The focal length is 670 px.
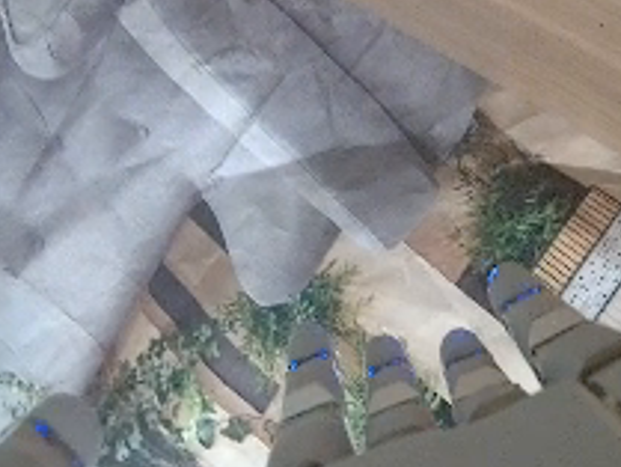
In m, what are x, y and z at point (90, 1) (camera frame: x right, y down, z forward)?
(-0.221, -0.218, 0.726)

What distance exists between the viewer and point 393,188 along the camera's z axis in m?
0.564

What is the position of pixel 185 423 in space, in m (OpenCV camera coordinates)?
(-0.107, 0.156, 0.597)

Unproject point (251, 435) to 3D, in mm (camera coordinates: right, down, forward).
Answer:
(-48, 162, 578)

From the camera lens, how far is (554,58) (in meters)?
0.416

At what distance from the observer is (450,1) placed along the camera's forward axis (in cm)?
45.0

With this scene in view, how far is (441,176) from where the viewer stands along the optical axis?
55.0cm

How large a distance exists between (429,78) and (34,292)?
1.466ft

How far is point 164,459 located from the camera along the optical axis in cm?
60.3

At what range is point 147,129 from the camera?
68.2cm

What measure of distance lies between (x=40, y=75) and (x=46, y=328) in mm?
241

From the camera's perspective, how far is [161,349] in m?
0.632

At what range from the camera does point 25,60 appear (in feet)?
2.428

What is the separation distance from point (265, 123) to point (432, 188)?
0.610 ft

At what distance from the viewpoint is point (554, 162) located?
522 mm

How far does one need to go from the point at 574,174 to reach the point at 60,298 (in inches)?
20.22

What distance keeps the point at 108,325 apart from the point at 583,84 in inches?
19.47

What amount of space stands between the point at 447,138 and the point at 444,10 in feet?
0.387
